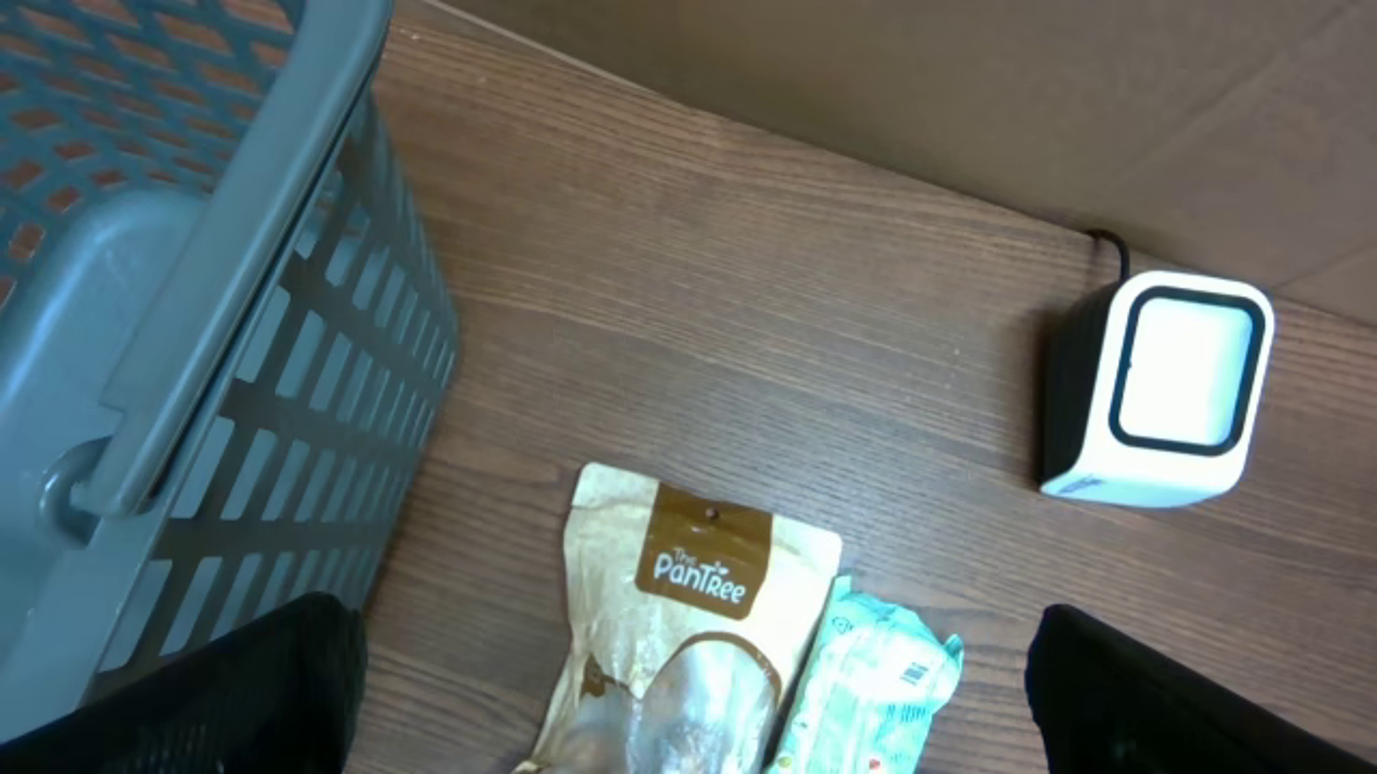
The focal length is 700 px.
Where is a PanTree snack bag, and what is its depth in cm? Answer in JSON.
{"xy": [700, 572], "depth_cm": 36.8}
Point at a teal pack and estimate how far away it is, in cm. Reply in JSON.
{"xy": [883, 674], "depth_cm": 37.3}
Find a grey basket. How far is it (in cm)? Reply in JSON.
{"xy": [231, 330], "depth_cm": 14.9}
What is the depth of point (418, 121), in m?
0.450
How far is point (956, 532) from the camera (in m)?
0.413
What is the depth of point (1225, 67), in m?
0.322
